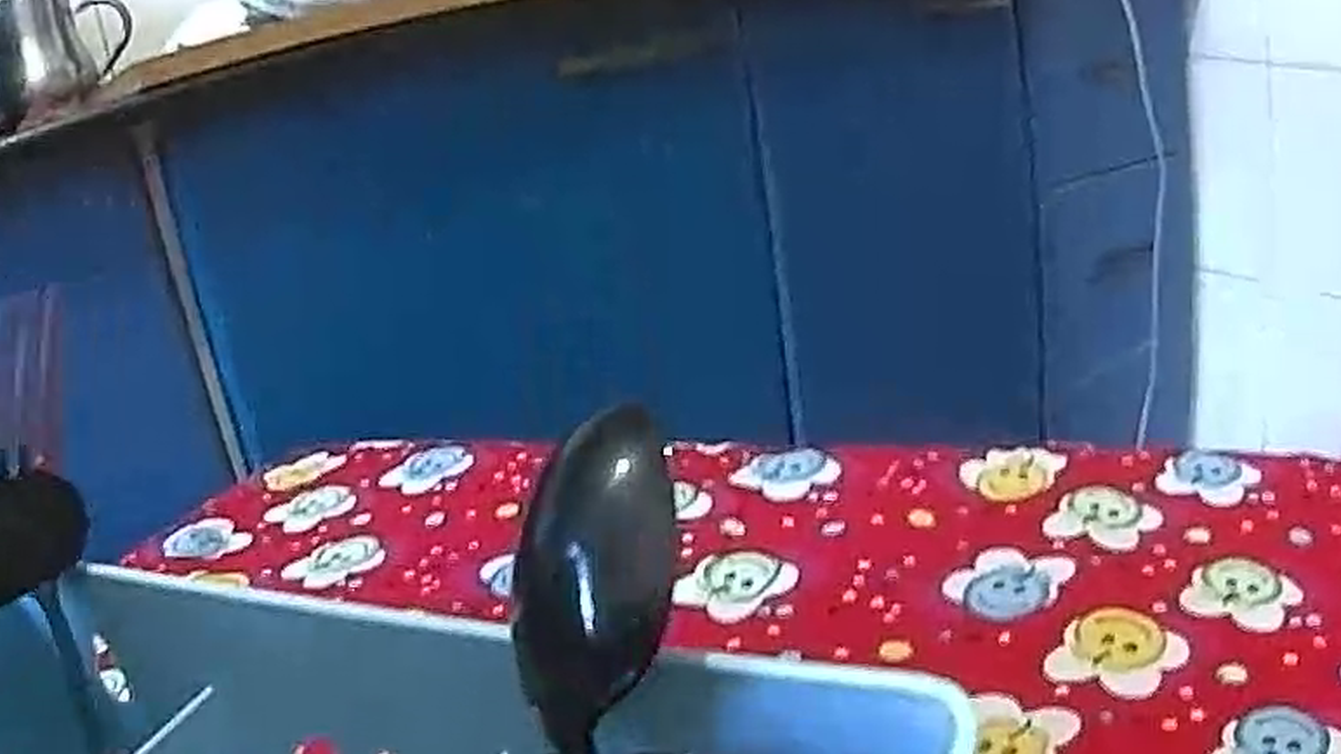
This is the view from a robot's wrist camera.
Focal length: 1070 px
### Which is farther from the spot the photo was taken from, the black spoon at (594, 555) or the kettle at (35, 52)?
kettle

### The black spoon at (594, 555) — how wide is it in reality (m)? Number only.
0.019

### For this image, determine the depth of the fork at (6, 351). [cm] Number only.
17.0

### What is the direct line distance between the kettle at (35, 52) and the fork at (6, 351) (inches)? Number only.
35.6

